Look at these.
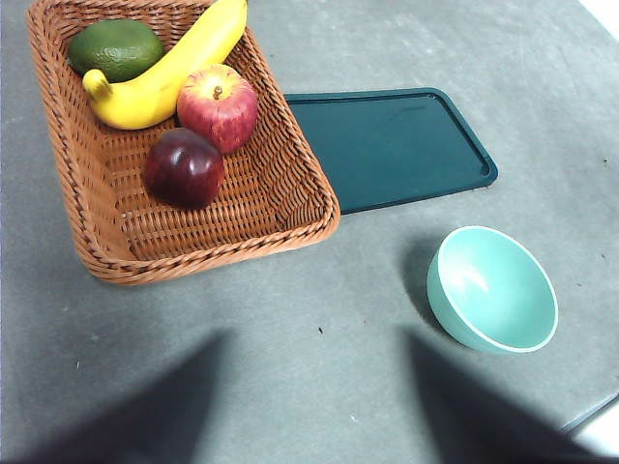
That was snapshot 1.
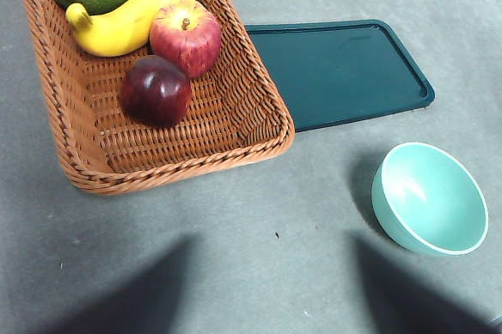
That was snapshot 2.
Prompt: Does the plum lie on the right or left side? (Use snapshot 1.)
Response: left

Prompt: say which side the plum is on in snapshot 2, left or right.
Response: left

